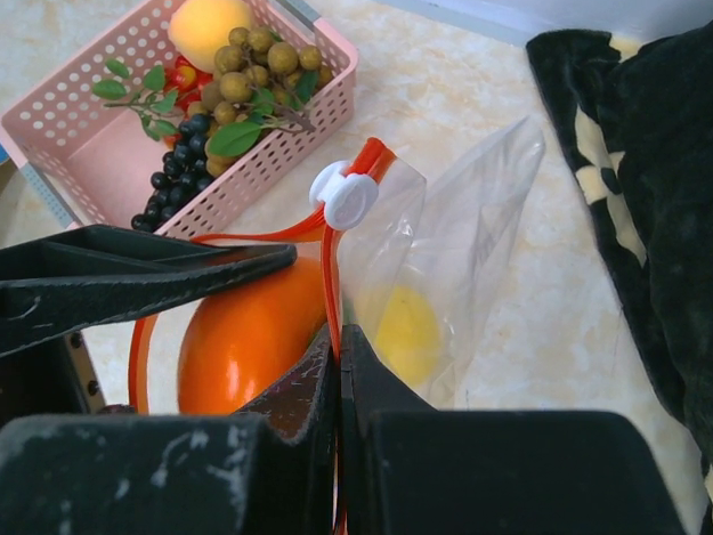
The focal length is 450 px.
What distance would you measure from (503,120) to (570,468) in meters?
0.484

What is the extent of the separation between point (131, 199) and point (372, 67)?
296mm

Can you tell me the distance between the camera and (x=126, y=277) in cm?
12.9

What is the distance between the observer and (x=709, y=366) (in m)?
0.307

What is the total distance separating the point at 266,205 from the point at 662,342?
0.385 meters

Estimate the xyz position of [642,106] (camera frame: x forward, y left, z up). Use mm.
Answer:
(370, -238, 134)

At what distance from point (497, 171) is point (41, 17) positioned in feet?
1.907

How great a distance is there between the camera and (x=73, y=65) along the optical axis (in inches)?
16.79

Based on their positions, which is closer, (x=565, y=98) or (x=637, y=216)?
(x=637, y=216)

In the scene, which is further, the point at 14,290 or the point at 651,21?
the point at 651,21

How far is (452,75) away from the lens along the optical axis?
1.581ft

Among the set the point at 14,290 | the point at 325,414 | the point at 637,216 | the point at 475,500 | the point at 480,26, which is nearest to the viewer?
the point at 475,500

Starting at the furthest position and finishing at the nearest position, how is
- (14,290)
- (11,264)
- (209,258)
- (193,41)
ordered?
(193,41), (209,258), (11,264), (14,290)

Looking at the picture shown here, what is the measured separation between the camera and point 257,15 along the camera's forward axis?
489 millimetres

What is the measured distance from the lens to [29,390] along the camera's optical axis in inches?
5.53

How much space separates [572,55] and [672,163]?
18.8cm

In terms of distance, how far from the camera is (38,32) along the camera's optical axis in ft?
1.774

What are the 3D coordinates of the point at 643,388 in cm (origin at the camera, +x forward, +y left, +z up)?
(39.0, -25.3, -10.6)

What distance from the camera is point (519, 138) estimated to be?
453 mm

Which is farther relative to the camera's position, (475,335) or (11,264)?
(475,335)

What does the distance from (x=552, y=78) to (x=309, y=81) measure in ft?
0.834

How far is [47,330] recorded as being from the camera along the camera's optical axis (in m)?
0.113

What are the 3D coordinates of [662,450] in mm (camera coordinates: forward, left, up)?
(376, -260, -155)
